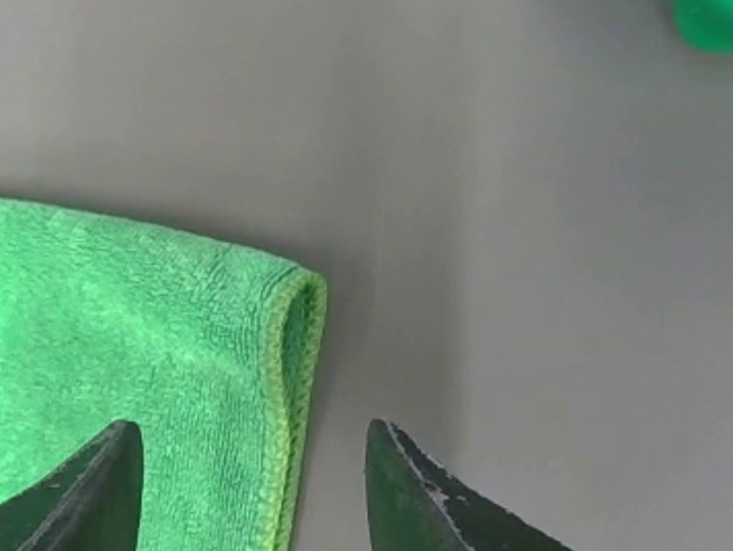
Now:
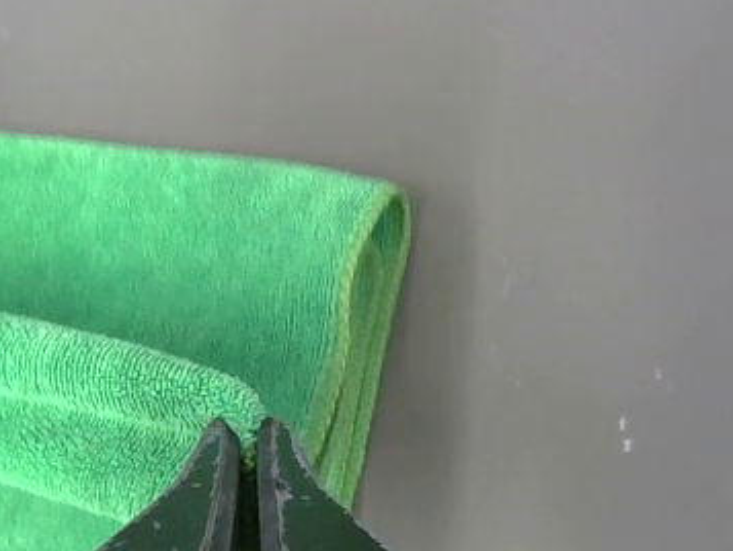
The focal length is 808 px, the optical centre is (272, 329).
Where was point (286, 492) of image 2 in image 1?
on the gripper
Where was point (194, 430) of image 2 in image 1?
moved
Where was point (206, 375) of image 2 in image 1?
moved
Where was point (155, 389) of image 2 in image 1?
moved
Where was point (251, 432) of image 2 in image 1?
on the gripper
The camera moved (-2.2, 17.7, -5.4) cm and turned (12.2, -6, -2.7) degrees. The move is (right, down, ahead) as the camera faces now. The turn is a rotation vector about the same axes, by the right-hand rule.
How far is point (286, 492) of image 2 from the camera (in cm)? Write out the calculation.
Same point in image 1: it moves with the camera, so can't triangulate
Estimated depth: about 10.6 cm
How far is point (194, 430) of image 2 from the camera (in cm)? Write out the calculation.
Same point in image 1: it moved, so can't triangulate
Estimated depth: about 15.7 cm
